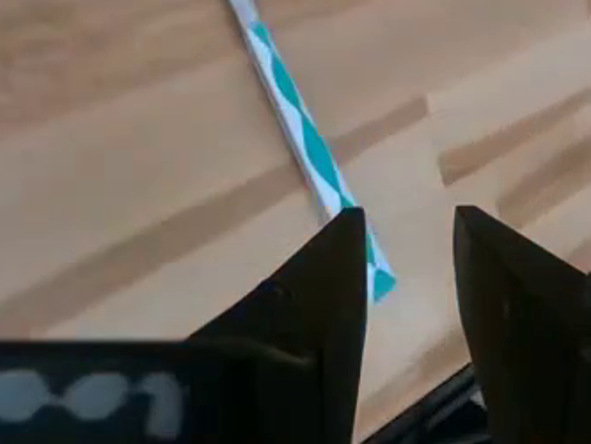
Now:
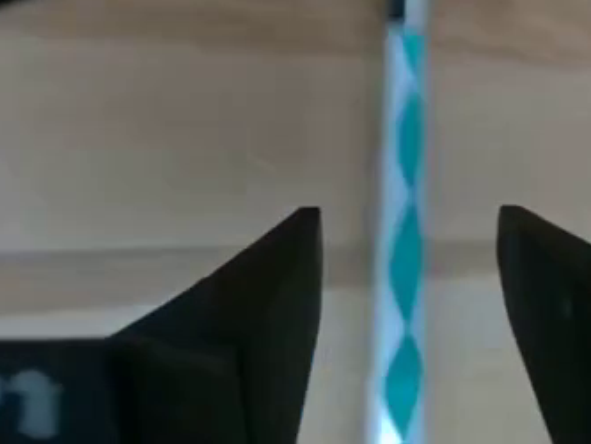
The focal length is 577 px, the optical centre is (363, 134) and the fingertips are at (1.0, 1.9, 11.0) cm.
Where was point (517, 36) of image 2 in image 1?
[317, 2]
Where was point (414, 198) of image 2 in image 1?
[304, 113]
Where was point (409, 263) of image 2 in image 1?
[320, 154]
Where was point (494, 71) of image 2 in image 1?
[312, 27]
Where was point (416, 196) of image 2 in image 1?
[304, 112]
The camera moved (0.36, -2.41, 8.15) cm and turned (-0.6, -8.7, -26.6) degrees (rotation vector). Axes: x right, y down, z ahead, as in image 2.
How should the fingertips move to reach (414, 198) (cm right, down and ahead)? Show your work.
Match in image 1: (304, 113)
Lens distortion: small
Without the rotation = (304, 113) rotated by (0.6, 8.7, 26.6) degrees = (406, 103)
Disparity in y = 103 − 198 = -95 px
Pixels from centre = 103 − 134 = -31 px
Depth = (focal length × move down − pixels from centre × move ahead) ÷ disparity = (577 × (-2.41) − (-31) × 8.15) ÷ (-95) = (-1390.57 − (-252.65)) ÷ (-95) = -1137.92 ÷ (-95) = 12.0 cm
Right of the camera = (x − centre x) × depth ÷ focal length = (414 − 363) × 12.0 ÷ 577 = 1.1 cm
Down from the camera = (y − centre y) × depth ÷ focal length = (198 − 134) × 12.0 ÷ 577 = 1.3 cm
From the fingertips = (right, down, depth) − fingertips = (1.1, 1.3, 12.0) − (1.0, 1.9, 11.0) = (0.1, -0.6, 1.0) cm
Would the fingertips close on that exact spot? maybe
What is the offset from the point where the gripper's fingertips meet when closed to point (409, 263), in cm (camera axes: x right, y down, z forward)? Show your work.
Match in image 1: (320, 154)
Lens distortion: small
Without the rotation = (320, 154) rotated by (0.6, 8.7, 26.6) degrees = (402, 147)
Disparity in y = 147 − 263 = -116 px
Pixels from centre = 147 − 134 = 13 px
Depth = (focal length × move down − pixels from centre × move ahead) ÷ disparity = (577 × (-2.41) − 13 × 8.15) ÷ (-116) = (-1390.57 − 105.95) ÷ (-116) = -1496.52 ÷ (-116) = 12.9 cm
Right of the camera = (x − centre x) × depth ÷ focal length = (409 − 363) × 12.9 ÷ 577 = 1.0 cm
Down from the camera = (y − centre y) × depth ÷ focal length = (263 − 134) × 12.9 ÷ 577 = 2.9 cm
From the fingertips = (right, down, depth) − fingertips = (1.0, 2.9, 12.9) − (1.0, 1.9, 11.0) = (0.0, 1.0, 1.9) cm
Would the fingertips close on that exact spot? maybe
